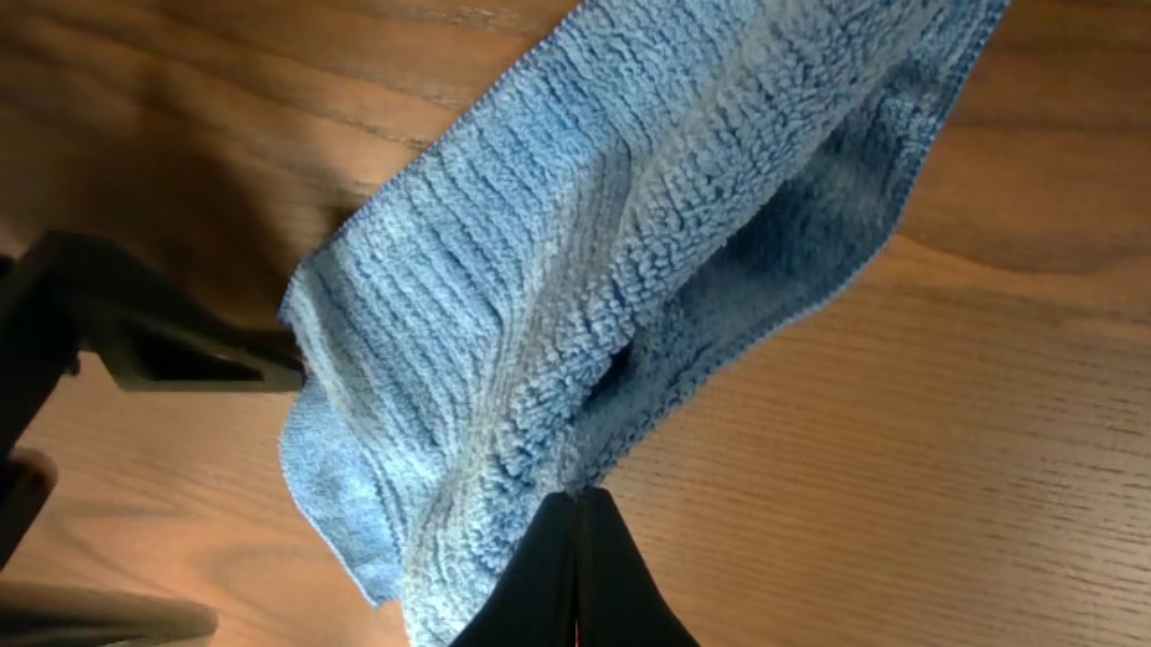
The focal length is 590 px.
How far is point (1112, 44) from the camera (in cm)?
13.6
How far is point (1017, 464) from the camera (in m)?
0.188
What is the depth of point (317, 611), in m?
0.299
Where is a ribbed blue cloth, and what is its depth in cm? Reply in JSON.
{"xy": [653, 200], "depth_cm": 13.3}
